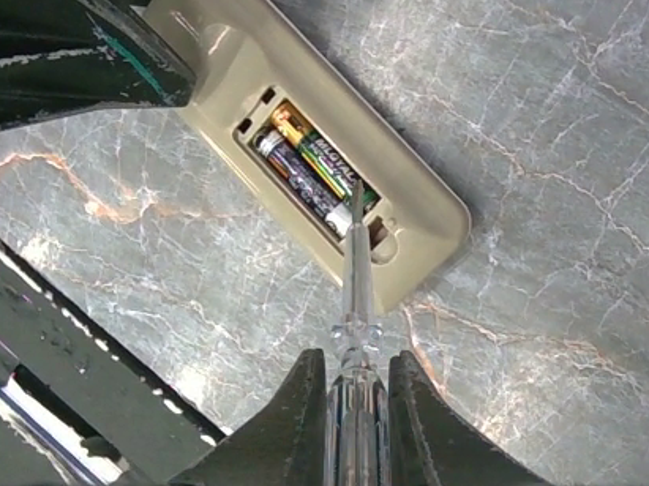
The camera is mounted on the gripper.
Along the camera's viewing axis, the point at 234,475 is 80 mm out.
Checking the point at 564,122 against the point at 108,254, the one with less depth is the point at 564,122.
Between the point at 79,363 and the point at 275,257, the one that comes first in depth is the point at 275,257.
The point at 389,207 has a depth from the camera of 214 mm.
The scene depth at the point at 324,29 is 234 mm.
The point at 564,122 and the point at 108,254 sit about 186 mm from each other.
